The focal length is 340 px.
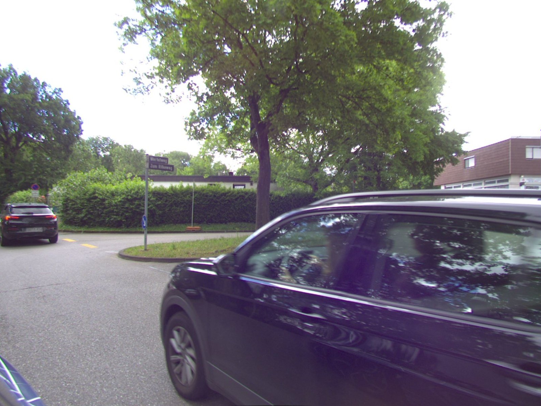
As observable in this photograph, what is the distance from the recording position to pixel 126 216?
20.3 m

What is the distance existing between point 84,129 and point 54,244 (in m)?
40.9

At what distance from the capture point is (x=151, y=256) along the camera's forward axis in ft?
30.4

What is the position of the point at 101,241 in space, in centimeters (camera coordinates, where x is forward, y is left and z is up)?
(1476, 735, -163)

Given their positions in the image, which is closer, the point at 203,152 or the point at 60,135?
the point at 203,152

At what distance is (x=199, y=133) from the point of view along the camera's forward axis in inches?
654

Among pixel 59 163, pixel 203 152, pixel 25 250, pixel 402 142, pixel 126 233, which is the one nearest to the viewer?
pixel 25 250

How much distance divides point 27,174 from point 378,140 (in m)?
43.3

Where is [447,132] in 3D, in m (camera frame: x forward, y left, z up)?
(29.84, -15.73, 6.08)

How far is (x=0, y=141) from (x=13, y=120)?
10.2ft

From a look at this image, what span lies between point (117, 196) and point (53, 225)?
7.69 metres

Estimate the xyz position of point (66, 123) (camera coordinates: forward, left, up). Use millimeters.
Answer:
(43551, 26134, 9912)

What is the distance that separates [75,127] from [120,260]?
143 feet

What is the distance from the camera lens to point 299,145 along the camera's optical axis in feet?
74.0

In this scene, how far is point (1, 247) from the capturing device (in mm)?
12444

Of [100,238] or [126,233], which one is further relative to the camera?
[126,233]

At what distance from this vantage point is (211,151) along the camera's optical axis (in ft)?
100

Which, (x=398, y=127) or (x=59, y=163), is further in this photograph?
(x=59, y=163)

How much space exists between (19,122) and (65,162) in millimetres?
6677

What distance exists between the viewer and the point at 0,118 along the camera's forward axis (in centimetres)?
4200

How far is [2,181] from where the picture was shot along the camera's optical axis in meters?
41.5

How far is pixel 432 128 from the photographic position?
76.9ft

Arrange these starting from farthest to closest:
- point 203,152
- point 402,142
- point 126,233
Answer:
point 203,152
point 126,233
point 402,142
